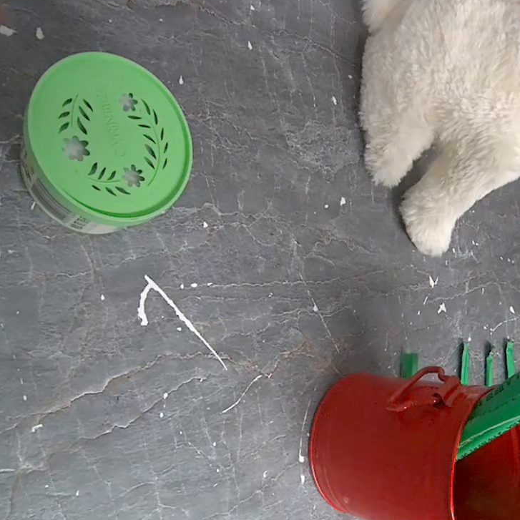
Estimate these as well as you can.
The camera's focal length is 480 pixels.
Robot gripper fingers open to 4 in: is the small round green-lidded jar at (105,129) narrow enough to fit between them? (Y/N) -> Y
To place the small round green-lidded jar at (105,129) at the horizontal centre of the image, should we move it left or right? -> Right
